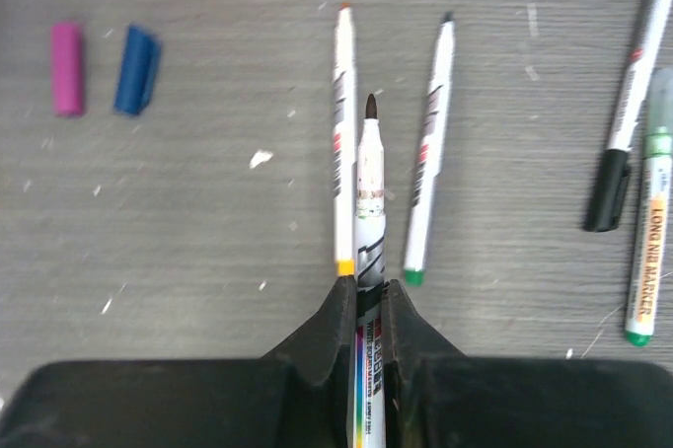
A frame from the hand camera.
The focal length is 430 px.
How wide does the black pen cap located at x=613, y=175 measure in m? 0.014
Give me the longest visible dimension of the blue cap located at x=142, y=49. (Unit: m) 0.040
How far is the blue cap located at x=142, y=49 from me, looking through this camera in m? 0.200
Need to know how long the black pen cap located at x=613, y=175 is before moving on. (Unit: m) 0.040
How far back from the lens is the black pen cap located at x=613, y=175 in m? 0.204
